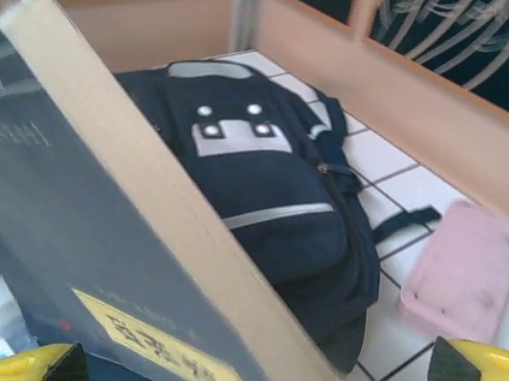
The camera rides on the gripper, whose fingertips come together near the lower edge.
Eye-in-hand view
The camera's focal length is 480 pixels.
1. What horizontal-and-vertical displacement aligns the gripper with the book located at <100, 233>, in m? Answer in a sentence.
Centering the claw on the book located at <100, 233> means moving it 0.03 metres left and 0.02 metres up.
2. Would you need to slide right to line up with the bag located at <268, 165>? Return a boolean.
true
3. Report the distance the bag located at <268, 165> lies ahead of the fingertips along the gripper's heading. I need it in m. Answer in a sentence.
Along where the gripper points, the separation between its tips and the bag located at <268, 165> is 0.37 metres.
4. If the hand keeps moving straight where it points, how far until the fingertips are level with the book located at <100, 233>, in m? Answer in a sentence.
In the pointing direction, the distance still to close between the jaws and the book located at <100, 233> is 0.02 metres.
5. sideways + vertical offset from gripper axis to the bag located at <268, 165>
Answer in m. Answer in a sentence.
To center the bag located at <268, 165> on the tool axis, the gripper moves 0.02 metres right and 0.12 metres down.
